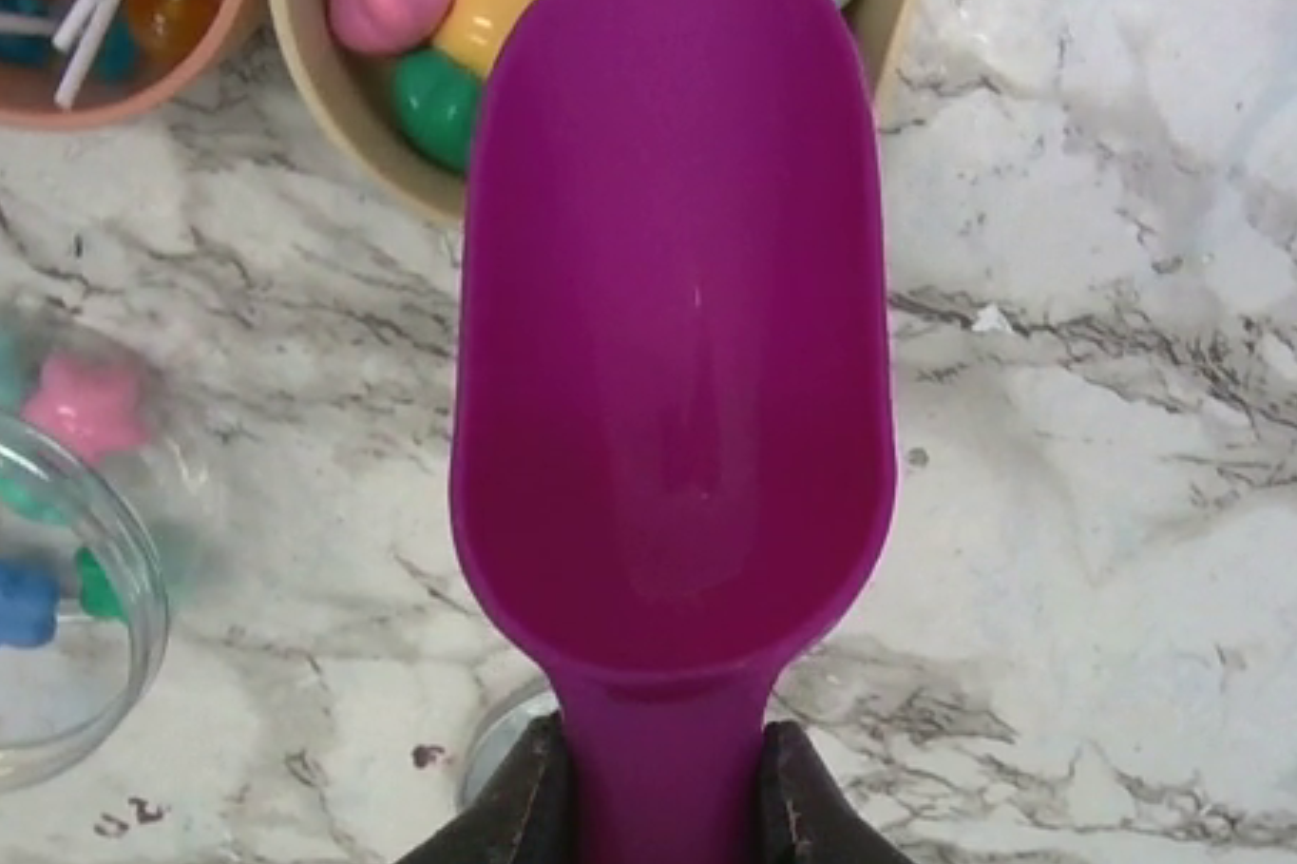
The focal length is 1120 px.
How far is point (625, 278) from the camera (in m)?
0.16
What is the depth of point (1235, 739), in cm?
34.8
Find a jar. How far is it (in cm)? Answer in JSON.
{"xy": [9, 494], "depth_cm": 23.7}
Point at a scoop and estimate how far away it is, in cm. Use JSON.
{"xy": [674, 471], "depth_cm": 16.0}
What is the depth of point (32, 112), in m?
0.18
